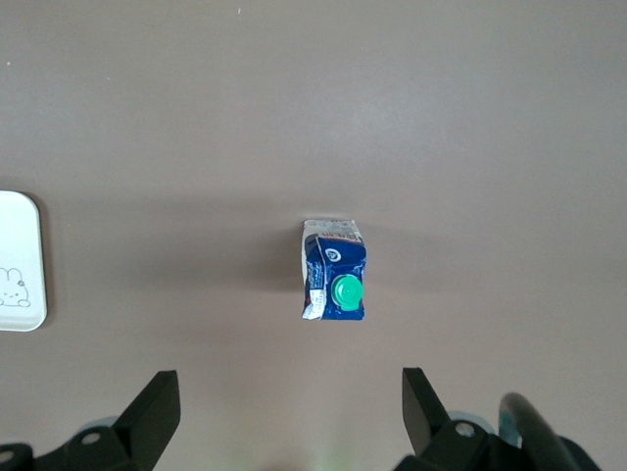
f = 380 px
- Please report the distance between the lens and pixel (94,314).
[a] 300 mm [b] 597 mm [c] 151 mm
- [b] 597 mm
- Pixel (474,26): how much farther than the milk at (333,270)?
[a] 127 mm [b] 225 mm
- [a] 127 mm
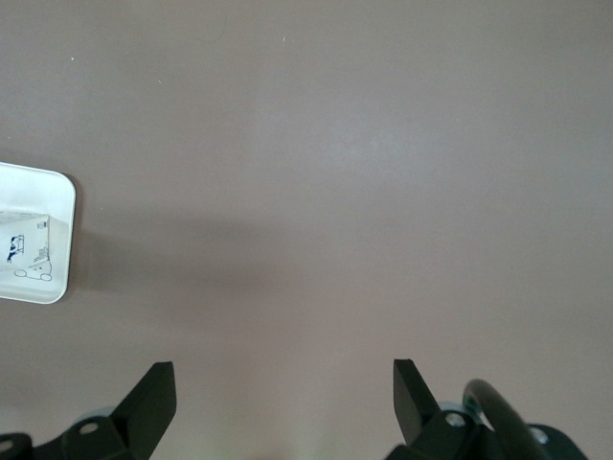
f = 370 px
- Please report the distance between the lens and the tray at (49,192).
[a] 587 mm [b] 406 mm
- [a] 587 mm
